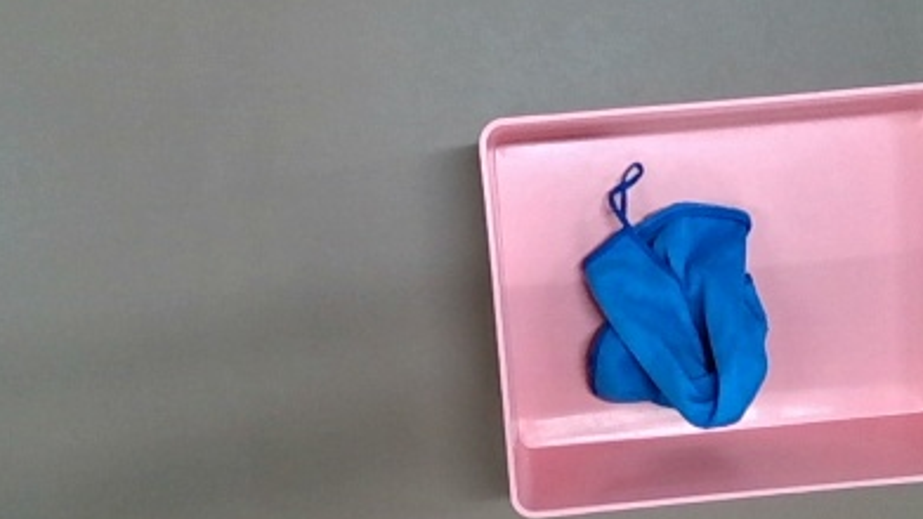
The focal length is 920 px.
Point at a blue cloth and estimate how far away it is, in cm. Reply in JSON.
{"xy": [678, 345], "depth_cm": 58.8}
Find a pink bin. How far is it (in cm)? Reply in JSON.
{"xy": [884, 194], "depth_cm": 62.4}
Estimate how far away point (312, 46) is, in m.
0.608
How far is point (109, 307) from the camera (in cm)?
63.2
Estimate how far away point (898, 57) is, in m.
0.610
